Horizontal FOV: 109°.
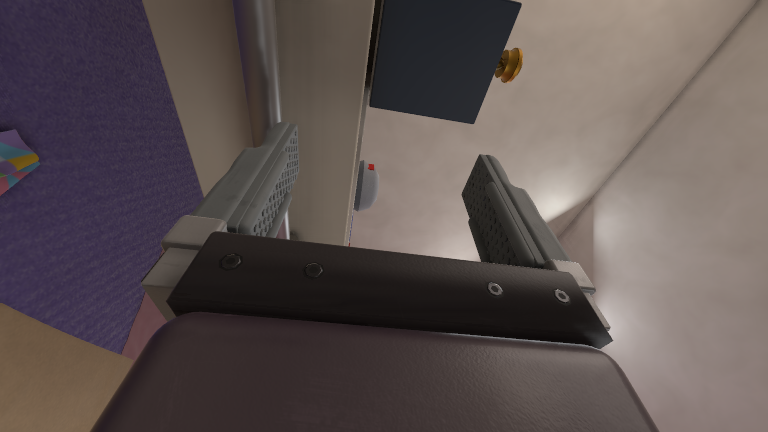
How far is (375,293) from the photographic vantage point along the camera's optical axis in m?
0.060

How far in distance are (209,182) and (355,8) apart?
0.178 m

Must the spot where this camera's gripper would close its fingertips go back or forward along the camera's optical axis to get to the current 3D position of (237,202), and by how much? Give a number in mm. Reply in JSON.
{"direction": "back", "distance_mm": 64}

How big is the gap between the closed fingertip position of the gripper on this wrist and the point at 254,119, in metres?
0.077

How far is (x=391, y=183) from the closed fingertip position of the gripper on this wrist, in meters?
2.240

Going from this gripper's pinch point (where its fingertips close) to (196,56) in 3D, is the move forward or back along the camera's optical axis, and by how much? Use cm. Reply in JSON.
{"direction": "forward", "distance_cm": 2.2}

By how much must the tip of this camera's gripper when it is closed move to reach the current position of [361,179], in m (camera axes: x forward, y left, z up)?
(1.005, 0.097, 0.125)

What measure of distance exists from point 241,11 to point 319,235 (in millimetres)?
194

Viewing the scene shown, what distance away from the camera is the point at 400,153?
2.189 m

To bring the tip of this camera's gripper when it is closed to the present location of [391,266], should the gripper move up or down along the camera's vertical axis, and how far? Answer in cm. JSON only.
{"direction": "down", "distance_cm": 4.2}

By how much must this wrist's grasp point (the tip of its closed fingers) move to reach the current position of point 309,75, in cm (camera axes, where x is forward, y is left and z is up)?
(3.1, 5.1, 6.4)

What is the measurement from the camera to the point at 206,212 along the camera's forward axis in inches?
3.22

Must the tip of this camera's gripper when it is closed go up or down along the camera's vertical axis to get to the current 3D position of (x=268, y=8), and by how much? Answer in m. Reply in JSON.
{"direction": "up", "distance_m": 0.064}

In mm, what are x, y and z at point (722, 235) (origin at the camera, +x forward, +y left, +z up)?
(1645, -2033, -117)

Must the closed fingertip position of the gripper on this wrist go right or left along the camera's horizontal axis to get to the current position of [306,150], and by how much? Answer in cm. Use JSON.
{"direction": "left", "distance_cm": 6.3}

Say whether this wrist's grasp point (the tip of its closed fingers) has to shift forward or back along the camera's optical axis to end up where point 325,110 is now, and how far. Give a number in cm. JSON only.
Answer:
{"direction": "forward", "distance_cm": 4.7}

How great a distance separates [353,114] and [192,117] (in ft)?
0.381

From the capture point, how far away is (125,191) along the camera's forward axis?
22.01 inches

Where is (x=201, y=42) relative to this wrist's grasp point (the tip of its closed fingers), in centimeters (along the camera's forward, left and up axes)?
(1.7, 11.4, 7.7)

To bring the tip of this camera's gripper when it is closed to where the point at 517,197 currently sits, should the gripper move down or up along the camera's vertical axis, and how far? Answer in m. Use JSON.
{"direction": "down", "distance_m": 0.022}
